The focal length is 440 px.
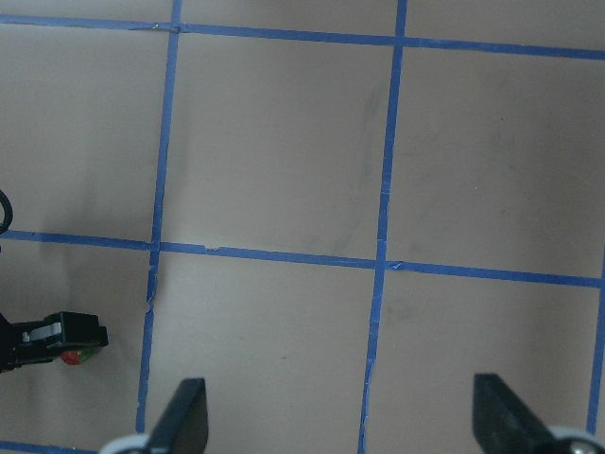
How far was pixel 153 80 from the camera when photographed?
0.476 metres

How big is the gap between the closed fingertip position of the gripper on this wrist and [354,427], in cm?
35.0

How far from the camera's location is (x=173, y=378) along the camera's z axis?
47.8 centimetres

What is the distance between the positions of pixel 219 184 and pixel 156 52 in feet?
0.523

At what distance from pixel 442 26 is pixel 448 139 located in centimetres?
12.0

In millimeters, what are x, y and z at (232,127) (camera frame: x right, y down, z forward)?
(-77, -109, 473)

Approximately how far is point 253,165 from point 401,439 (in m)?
0.334

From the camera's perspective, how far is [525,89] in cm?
46.0

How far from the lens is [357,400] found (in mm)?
471

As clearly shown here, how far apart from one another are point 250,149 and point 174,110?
0.093 meters

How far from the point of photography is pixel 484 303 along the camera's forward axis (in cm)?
46.4

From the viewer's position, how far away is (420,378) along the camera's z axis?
46.8 centimetres

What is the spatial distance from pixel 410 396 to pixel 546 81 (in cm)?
36.2

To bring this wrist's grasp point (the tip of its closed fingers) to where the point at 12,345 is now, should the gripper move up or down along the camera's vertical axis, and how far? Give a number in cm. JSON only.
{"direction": "down", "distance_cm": 4.2}

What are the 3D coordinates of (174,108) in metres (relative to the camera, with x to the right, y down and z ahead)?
(-0.140, -0.130, 0.475)

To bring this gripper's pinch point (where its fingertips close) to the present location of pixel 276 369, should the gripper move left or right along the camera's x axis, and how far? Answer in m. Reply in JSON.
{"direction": "left", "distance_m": 0.042}

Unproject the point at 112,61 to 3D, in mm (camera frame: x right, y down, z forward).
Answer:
(-208, -182, 477)

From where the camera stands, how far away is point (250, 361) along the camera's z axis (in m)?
0.475

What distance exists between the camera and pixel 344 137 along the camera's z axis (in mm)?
468

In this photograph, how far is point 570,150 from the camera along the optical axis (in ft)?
1.505

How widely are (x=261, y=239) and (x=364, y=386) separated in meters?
0.192

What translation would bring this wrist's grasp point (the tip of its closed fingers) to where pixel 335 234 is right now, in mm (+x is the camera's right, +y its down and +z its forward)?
(21, -52, 309)
